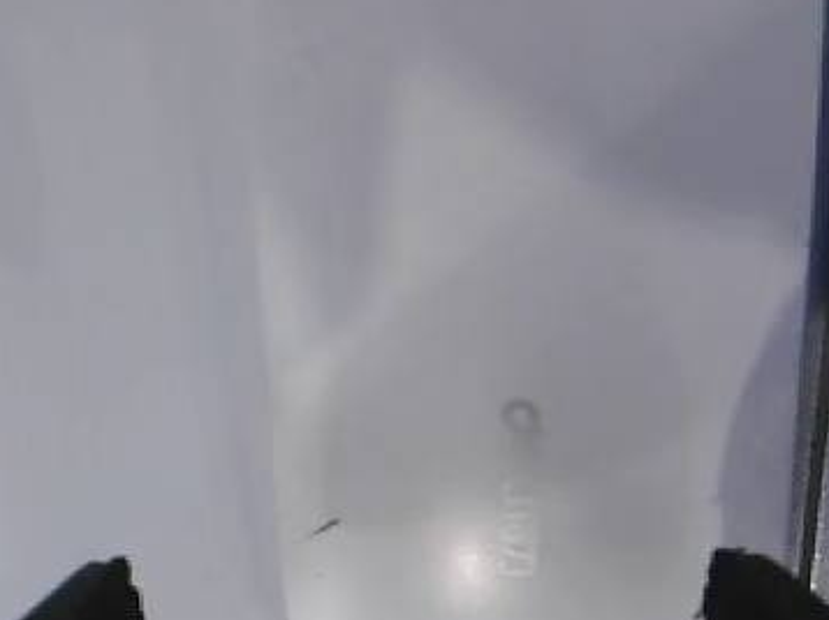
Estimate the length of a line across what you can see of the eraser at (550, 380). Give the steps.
Physical size: about 5.7 cm
Endpoints: (272, 380), (746, 380)
Size in pixels = 746 - 272 = 474 px
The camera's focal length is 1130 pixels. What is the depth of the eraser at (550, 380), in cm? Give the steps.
Distance from the camera = focal length * physical size / size in pixels = 1130 * 5.7 / 474 = 13.6 cm
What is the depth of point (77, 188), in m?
0.170
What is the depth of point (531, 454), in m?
0.138
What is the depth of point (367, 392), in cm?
13.8
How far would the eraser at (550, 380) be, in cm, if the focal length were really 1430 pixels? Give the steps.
Distance from the camera = focal length * physical size / size in pixels = 1430 * 5.7 / 474 = 17.2 cm
